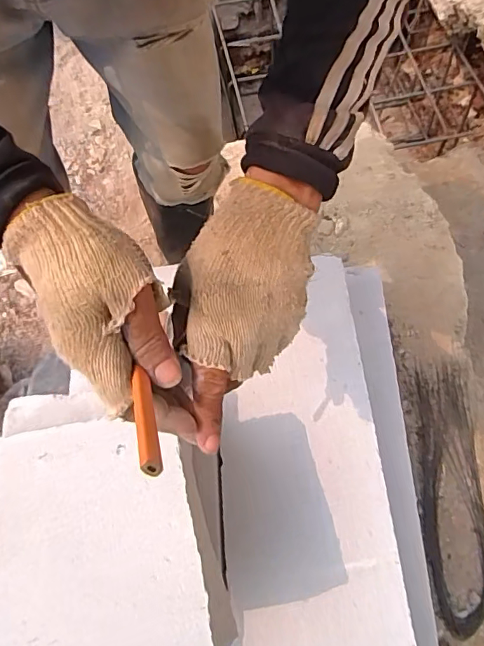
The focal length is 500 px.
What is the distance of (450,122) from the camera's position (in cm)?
193.4

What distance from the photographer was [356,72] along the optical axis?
30.6cm

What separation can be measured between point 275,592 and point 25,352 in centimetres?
74.7

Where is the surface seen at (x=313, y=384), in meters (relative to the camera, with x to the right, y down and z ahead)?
(0.096, 0.080, 0.663)

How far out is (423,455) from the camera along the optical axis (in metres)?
0.89

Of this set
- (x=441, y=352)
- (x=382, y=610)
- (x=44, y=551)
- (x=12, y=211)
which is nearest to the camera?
(x=12, y=211)

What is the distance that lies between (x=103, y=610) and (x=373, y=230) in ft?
2.90

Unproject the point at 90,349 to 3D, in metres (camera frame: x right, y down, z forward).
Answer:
(-0.087, 0.014, 0.294)

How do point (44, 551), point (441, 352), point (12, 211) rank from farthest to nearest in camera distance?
point (441, 352), point (44, 551), point (12, 211)

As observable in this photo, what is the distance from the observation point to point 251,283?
31.9 centimetres

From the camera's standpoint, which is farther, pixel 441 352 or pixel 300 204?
pixel 441 352

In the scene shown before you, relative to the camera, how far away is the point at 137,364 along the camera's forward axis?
31.0 cm

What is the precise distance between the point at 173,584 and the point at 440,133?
2.04 metres

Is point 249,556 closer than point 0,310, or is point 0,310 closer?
point 249,556

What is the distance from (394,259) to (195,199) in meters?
0.50

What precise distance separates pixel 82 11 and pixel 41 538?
19.71 inches

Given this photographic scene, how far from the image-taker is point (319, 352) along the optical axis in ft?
2.22

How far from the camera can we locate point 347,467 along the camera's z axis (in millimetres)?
623

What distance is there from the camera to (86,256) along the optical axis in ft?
0.97

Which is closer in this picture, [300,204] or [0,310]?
[300,204]

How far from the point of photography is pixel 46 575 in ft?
1.44

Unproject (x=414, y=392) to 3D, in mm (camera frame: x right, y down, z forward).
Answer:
(329, 130, 936)

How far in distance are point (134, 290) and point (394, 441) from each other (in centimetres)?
52.5
